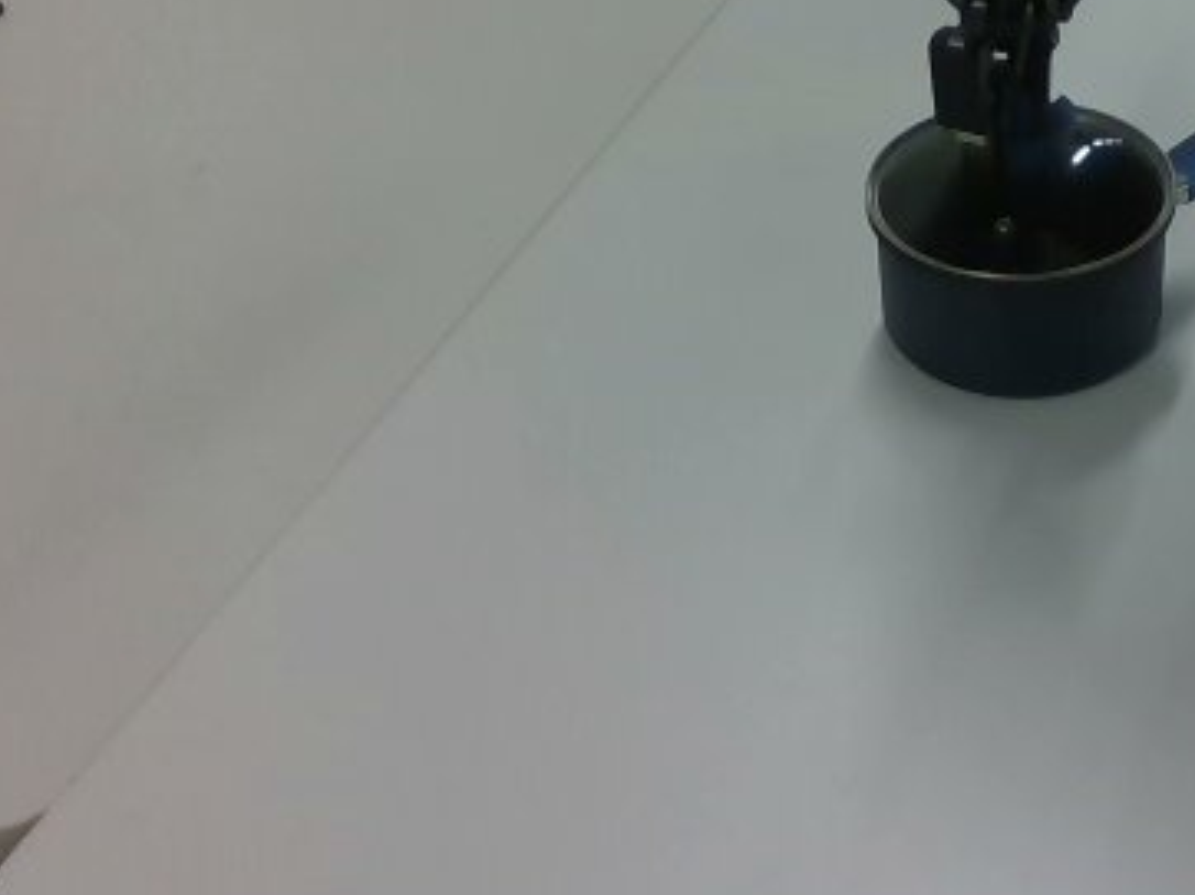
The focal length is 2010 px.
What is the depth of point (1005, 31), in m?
1.012
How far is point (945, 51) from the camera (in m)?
0.984
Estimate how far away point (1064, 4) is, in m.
1.086
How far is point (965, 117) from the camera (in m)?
1.017
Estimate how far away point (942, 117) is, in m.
1.018
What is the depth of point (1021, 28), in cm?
101.2
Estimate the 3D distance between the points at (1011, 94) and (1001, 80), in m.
0.087
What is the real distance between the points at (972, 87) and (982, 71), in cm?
0.9
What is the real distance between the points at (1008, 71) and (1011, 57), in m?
0.007
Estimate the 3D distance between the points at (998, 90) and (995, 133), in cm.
2.8
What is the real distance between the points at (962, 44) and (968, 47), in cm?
0.4
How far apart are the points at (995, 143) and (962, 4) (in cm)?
8.5
